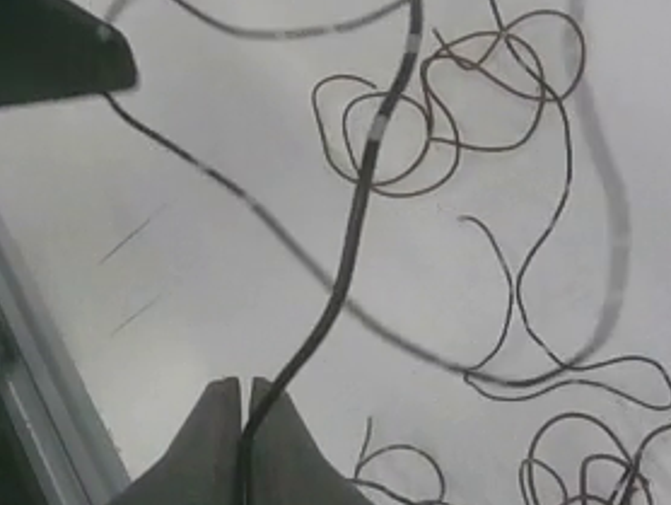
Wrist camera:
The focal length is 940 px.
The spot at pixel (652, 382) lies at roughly 38.6 cm from the camera.
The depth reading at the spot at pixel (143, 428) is 46.6 cm.
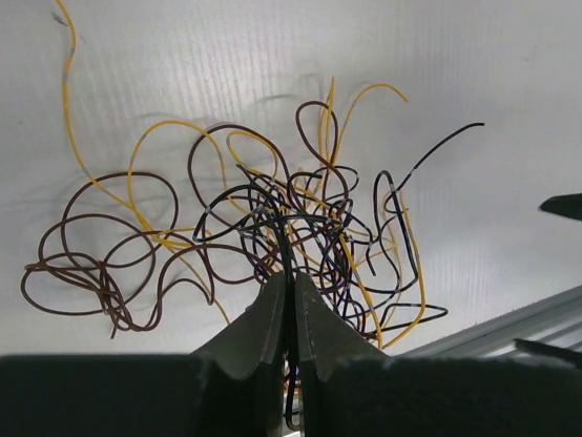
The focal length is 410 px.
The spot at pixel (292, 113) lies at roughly 24.6 cm from the camera.
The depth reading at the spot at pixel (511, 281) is 37.2 cm.
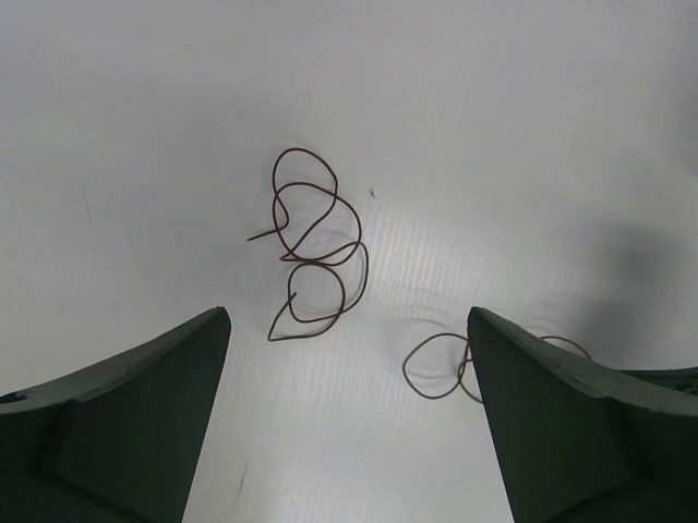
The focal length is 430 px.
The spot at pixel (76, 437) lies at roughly 7.0 cm from the camera.
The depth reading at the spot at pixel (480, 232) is 30.7 cm.
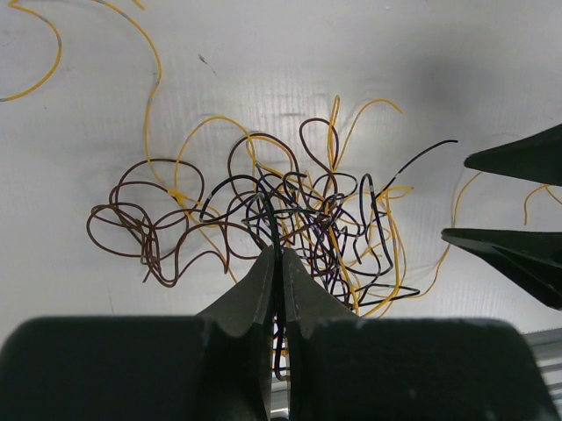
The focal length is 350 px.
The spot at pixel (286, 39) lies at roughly 23.2 cm from the camera.
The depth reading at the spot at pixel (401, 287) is 31.3 cm.
